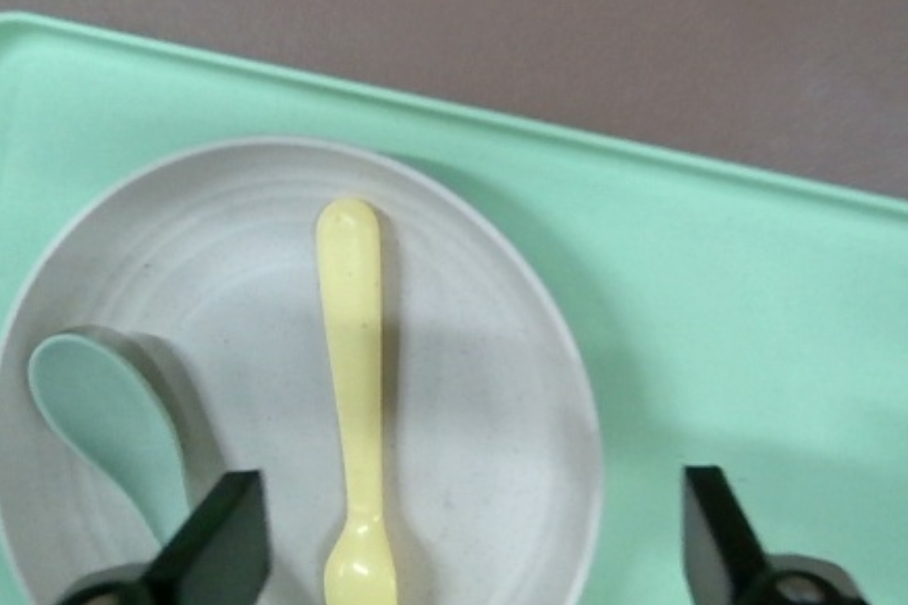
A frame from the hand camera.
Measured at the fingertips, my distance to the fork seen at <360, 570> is 4.8 inches.
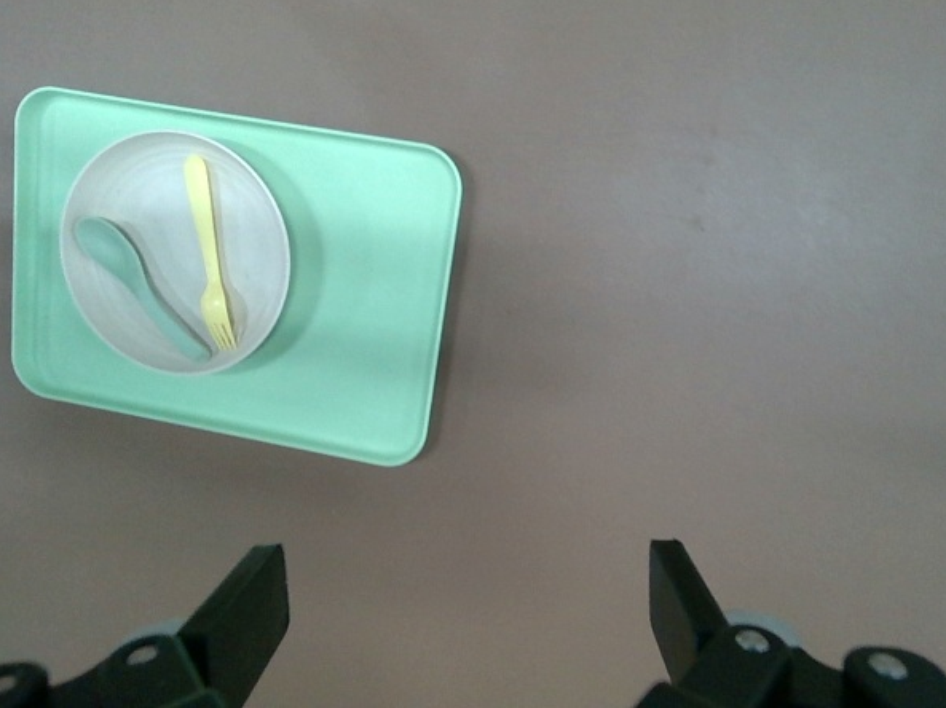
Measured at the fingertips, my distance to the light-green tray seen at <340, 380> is 15.0 inches.
